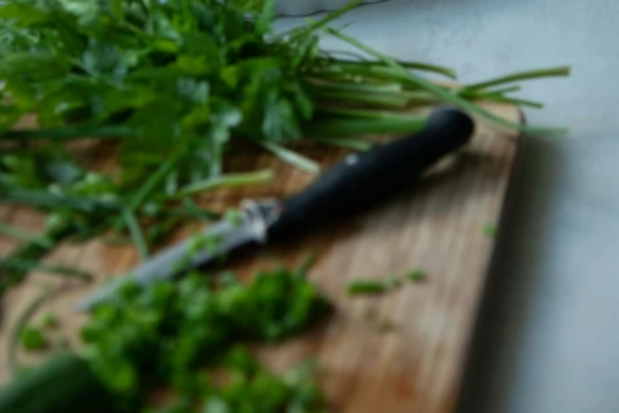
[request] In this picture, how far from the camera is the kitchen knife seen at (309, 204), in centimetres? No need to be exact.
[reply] 89 cm.
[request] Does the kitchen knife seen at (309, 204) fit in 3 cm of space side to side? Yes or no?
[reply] Yes.
